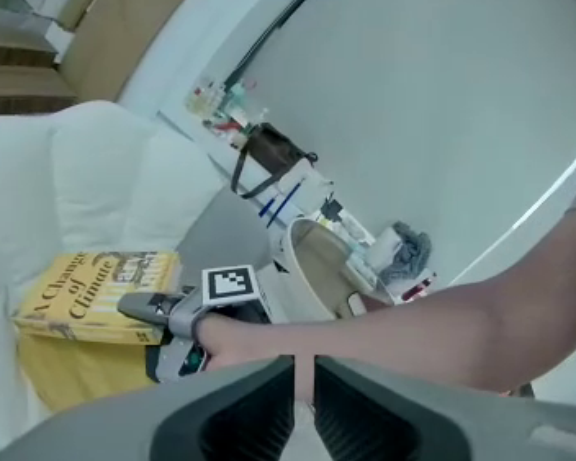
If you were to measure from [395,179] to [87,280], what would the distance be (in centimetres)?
130.6

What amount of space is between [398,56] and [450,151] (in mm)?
568

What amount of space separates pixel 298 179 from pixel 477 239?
3.568 ft

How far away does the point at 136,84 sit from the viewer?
1.13 meters

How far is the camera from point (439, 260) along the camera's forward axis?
4.221 feet

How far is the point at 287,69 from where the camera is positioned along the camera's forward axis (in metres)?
1.20

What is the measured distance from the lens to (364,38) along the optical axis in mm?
1057

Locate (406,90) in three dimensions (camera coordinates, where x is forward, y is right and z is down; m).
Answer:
(1.084, 0.592, -0.727)

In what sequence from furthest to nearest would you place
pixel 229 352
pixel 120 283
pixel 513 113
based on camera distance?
1. pixel 513 113
2. pixel 120 283
3. pixel 229 352

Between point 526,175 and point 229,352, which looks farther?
point 526,175

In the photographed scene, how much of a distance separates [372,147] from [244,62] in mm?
847

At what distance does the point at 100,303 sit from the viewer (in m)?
0.29

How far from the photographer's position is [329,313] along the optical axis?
1.931ft

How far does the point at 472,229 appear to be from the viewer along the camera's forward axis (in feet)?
3.90

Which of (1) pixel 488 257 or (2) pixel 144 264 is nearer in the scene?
(2) pixel 144 264

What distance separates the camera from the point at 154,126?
612 mm

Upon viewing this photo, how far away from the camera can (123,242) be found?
58.3 centimetres

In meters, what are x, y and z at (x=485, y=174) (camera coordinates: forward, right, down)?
(1.088, 1.065, -0.321)

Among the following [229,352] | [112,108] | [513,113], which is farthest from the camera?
[513,113]

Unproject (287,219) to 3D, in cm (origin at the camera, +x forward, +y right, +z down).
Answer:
(120.5, -0.5, -5.2)

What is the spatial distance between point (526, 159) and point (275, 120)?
4.699 feet

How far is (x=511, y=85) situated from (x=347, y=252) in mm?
1290

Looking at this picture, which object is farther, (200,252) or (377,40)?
(377,40)
